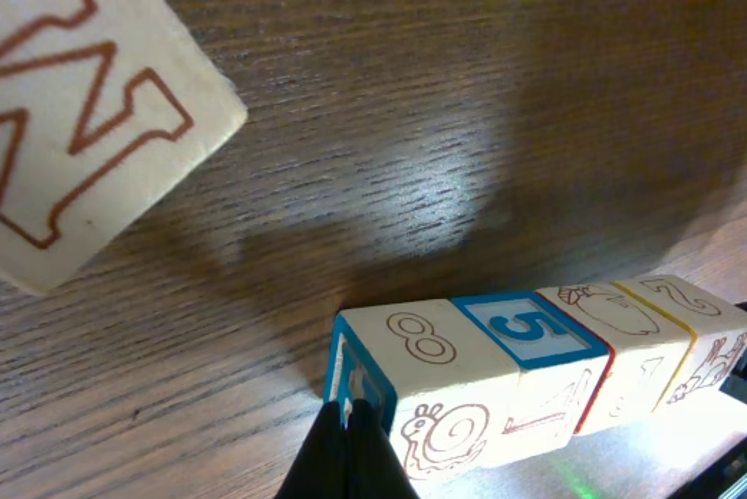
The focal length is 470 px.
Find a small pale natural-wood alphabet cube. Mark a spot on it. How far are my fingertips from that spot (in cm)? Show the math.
Where the fingertips would meet: at (347, 425), depth ≈ 9.5 cm
Small pale natural-wood alphabet cube: at (645, 340), depth ≈ 11.8 cm
Ahead = object depth - fingertip depth = 11.8 - 9.5 = 2.3 cm
Right of the fingertips ≈ 7.6 cm
Down from the fingertips ≈ -1.3 cm
Distance = √(ahead² + right² + down²) = √(2.3² + 7.6² + (-1.3)²) = 8.0 cm
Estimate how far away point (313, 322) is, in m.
0.109
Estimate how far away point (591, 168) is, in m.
0.134
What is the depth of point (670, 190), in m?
0.163
